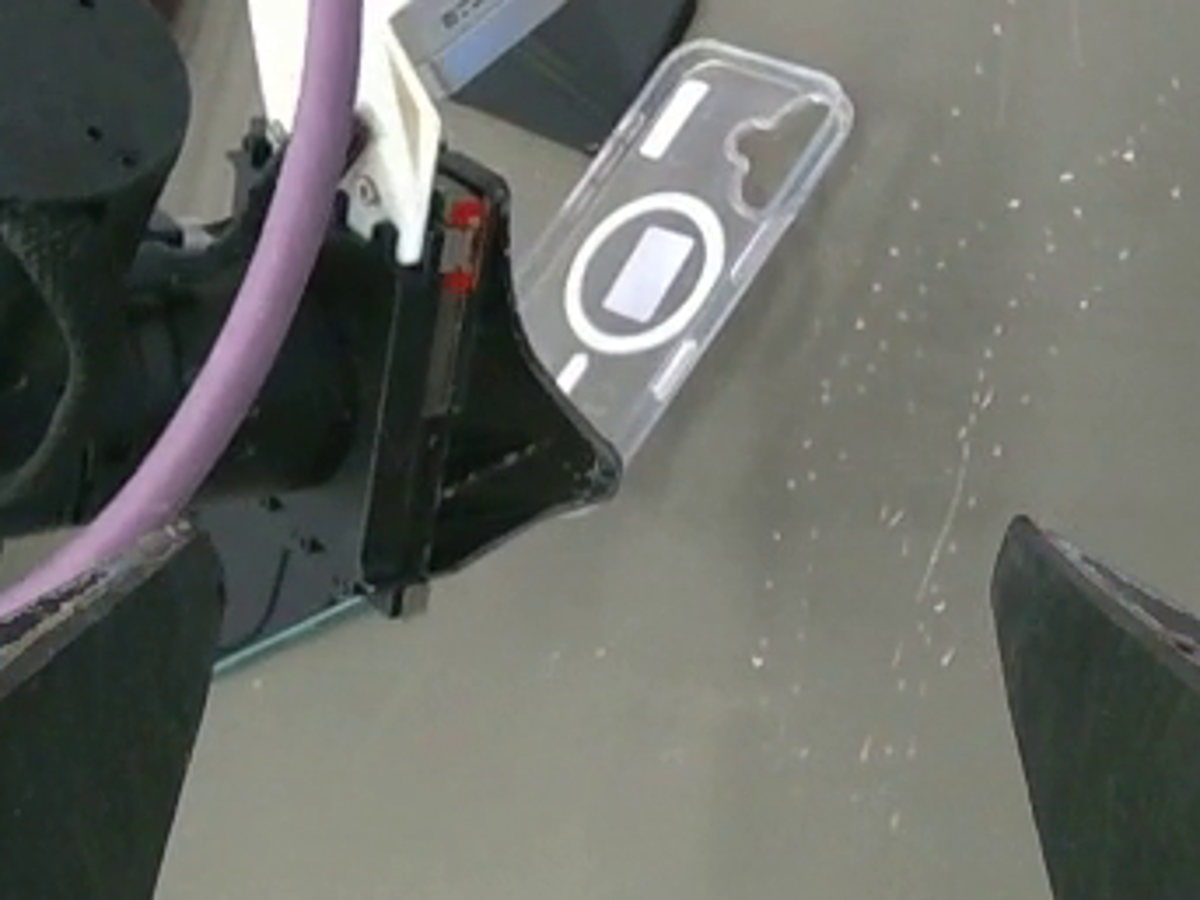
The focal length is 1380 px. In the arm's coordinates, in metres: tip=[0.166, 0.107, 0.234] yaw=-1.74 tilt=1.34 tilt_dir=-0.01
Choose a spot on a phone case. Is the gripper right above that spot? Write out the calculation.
Phone case: at (729, 138)
Going straight down, the gripper lands at: (1157, 782)
Offset right in the picture ≈ -0.103 m
Offset up in the picture ≈ 0.211 m
Picture right, in the arm's axes = (cos(yaw), sin(yaw)) = (cos(-1.74), sin(-1.74)) = (-0.168, -0.986)
Picture up, in the arm's axes = (-sin(yaw), cos(yaw)) = (0.986, -0.168)
Move = offset right × picture right + offset up × picture up = -0.103 × (-0.168, -0.986) + 0.211 × (0.986, -0.168) = (0.225, 0.066) m
New position = tip + move = (0.166, 0.107) + (0.225, 0.066) = (0.391, 0.173) m
Length of the move = √(0.225² + 0.066²) = 0.234 m
Lined up (within 0.02 m)? 0.234 ≥ 0.02, so no
